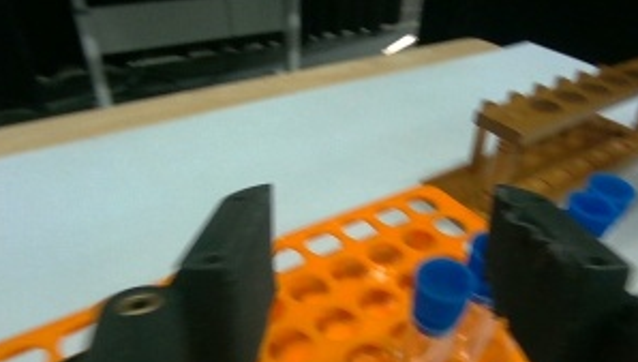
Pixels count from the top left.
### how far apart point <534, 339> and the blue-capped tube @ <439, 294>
3.2 cm

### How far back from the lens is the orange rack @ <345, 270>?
22.5 cm

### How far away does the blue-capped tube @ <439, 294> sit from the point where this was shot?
11.1 cm

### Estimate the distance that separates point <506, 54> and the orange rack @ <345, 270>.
52.6 cm

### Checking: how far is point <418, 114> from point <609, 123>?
18.3 cm

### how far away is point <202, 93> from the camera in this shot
54.6 cm

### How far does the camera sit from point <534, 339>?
8.1 cm

